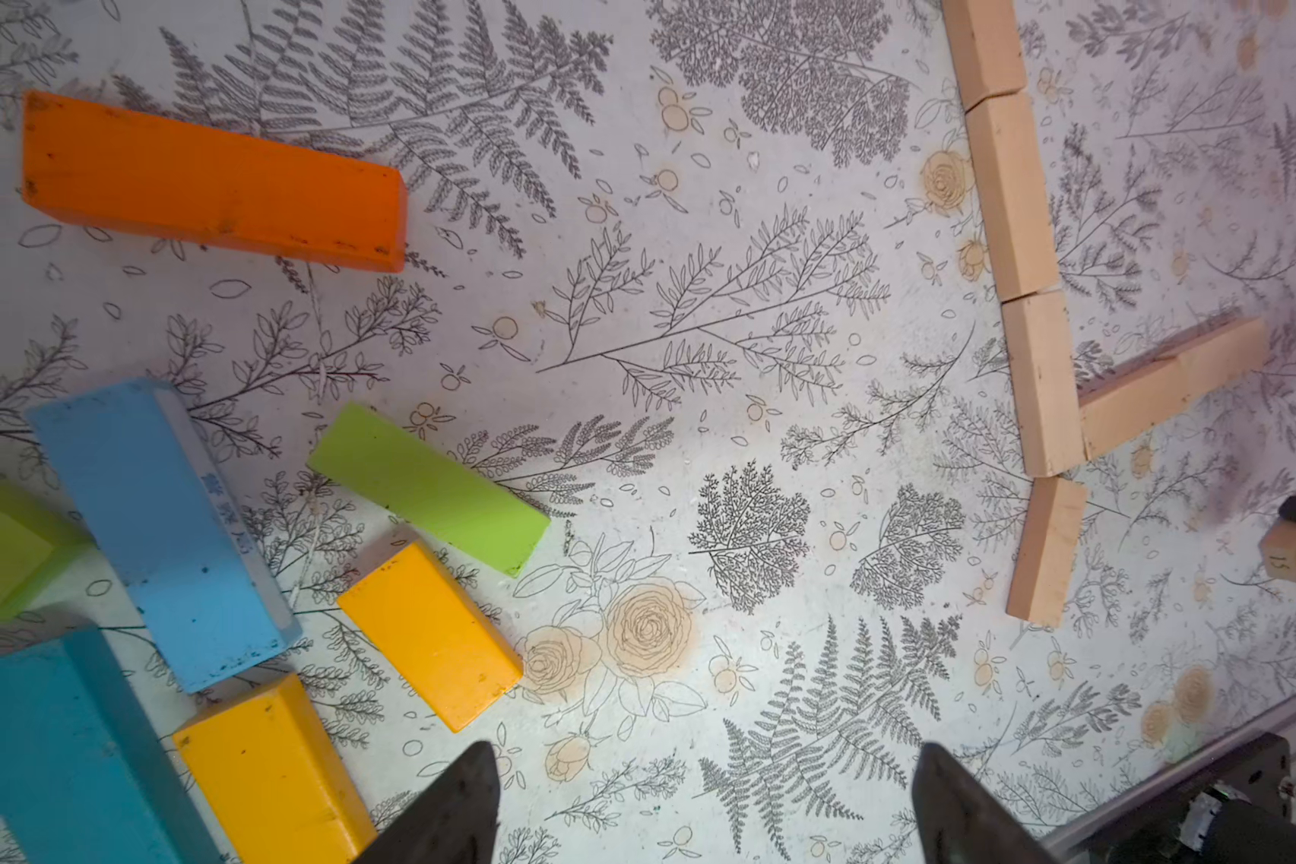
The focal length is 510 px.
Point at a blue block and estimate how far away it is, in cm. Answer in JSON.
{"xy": [118, 438], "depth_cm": 14.6}
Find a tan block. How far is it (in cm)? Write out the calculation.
Position in the image: (1000, 121)
Edges: (980, 202), (1046, 191)
Apparent size = √((1046 - 980)² + (202 - 191)²) = 67 px
Physical size ≈ 3.4 cm
Depth = focal length · physical size / apparent size = 510 · 3.4 / 67 = 25.9 cm
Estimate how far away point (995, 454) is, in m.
0.28
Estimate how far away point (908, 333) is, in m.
0.25
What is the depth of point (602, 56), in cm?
19.7
